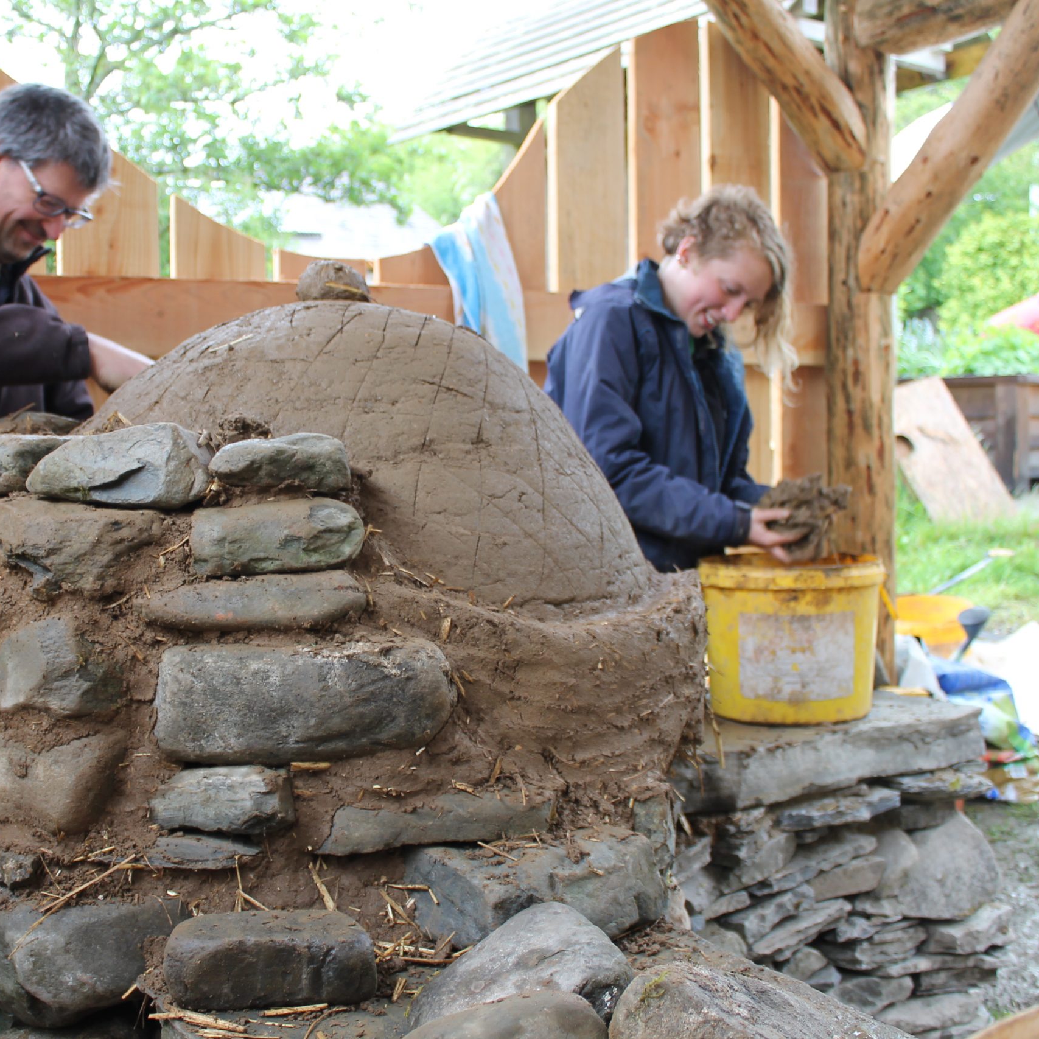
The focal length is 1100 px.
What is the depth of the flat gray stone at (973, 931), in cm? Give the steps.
Endpoints: (922, 948), (1012, 916)
Real size: about 28.6 cm
Size in the image = sqrt((1012 - 922)^2 + (948 - 916)^2) = 96 px
Distance from the camera = focal length * real size / size in the image = 1100 * 28.6 / 96 = 327.7 cm
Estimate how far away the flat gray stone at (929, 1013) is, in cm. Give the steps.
Endpoints: (880, 1021), (980, 999)
Real size: about 30.4 cm
Size in the image = sqrt((980 - 880)^2 + (1021 - 999)^2) = 102 px
Distance from the camera = focal length * real size / size in the image = 1100 * 30.4 / 102 = 327.8 cm
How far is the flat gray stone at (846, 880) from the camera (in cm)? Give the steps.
Endpoints: (814, 896), (885, 864)
Real size: about 22.9 cm
Size in the image = sqrt((885 - 814)^2 + (896 - 864)^2) = 78 px
Distance from the camera = focal length * real size / size in the image = 1100 * 22.9 / 78 = 322.9 cm
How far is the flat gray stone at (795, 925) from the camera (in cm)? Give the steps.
Endpoints: (752, 956), (848, 902)
Real size: about 31.3 cm
Size in the image = sqrt((848 - 752)^2 + (956 - 902)^2) = 110 px
Distance from the camera = focal length * real size / size in the image = 1100 * 31.3 / 110 = 313.0 cm
